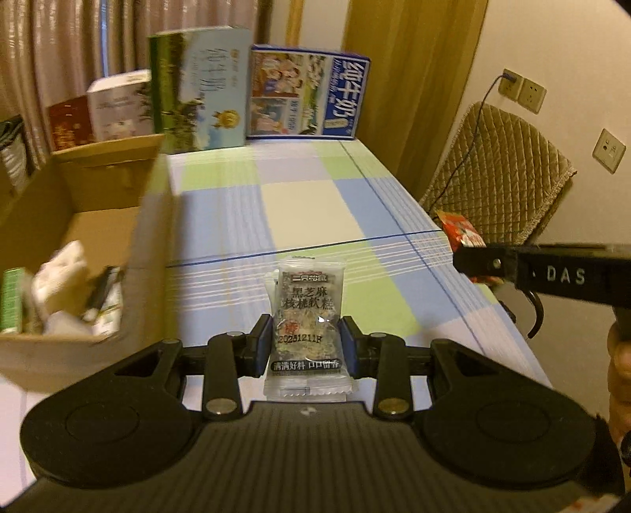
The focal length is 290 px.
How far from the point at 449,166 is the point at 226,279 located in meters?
0.86

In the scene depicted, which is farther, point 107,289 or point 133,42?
point 133,42

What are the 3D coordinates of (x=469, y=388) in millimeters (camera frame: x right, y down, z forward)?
(41, 35, 60)

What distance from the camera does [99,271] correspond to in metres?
0.34

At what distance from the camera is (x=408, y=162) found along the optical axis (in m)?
1.00

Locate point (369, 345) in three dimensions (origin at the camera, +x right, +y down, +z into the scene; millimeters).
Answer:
(23, 36, 105)

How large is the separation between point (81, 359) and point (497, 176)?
0.99m

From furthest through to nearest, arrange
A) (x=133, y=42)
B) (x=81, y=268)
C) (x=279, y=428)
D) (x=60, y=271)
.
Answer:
(x=133, y=42), (x=81, y=268), (x=60, y=271), (x=279, y=428)

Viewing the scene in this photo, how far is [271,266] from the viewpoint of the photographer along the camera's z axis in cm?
40.1

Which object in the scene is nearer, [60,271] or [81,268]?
[60,271]

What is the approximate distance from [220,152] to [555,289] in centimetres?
63.4

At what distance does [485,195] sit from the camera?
79.0cm

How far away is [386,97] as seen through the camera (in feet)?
2.55

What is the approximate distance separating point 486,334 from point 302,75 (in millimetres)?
620

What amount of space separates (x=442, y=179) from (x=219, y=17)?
49.89 inches

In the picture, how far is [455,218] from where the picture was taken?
0.660 ft

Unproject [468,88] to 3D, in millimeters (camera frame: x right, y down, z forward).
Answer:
(567, -570, 811)

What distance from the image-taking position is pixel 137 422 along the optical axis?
0.05 metres

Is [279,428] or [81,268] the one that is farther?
[81,268]

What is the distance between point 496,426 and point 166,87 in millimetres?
636

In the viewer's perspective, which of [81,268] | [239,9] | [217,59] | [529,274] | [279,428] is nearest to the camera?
[279,428]

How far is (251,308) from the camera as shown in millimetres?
349

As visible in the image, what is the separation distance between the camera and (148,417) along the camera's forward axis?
5.0 centimetres
